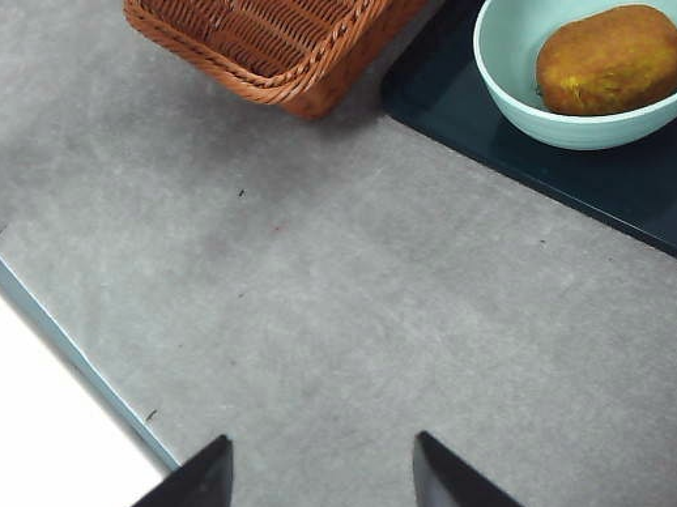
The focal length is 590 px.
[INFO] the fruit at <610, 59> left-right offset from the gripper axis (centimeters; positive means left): -14.0
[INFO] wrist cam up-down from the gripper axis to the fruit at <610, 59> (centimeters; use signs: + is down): -8.3
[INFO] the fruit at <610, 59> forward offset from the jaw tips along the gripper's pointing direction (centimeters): 20.6
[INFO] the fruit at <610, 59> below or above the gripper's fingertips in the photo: above
